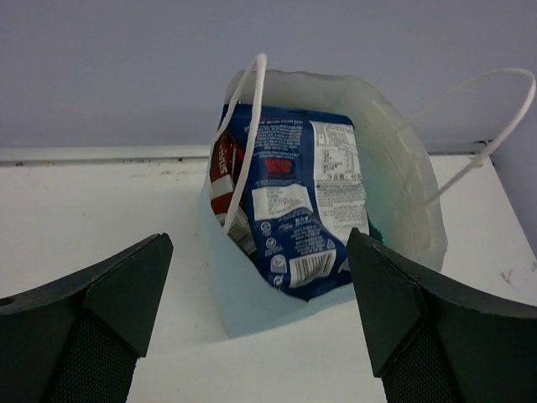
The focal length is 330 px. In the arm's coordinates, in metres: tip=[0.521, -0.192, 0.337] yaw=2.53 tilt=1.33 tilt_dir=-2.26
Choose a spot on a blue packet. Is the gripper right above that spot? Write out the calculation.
Blue packet: at (304, 193)
Going straight down, the gripper lands at: (195, 332)
Offset right in the image ≈ 0.063 m
Offset up in the image ≈ 0.089 m
Image right, in the arm's axes = (cos(yaw), sin(yaw)) = (cos(2.53), sin(2.53)) = (-0.819, 0.574)
Image up, in the arm's axes = (-sin(yaw), cos(yaw)) = (-0.574, -0.819)
Move = offset right * image right + offset up * image up = 0.063 * (-0.819, 0.574) + 0.089 * (-0.574, -0.819) = (-0.103, -0.037) m
Target = tip + move = (0.521, -0.192) + (-0.103, -0.037) = (0.418, -0.229) m
Length of the move = sqrt((-0.103)^2 + (-0.037)^2) = 0.109 m
Lined up (within 0.02 m)? 0.109 >= 0.02, so no
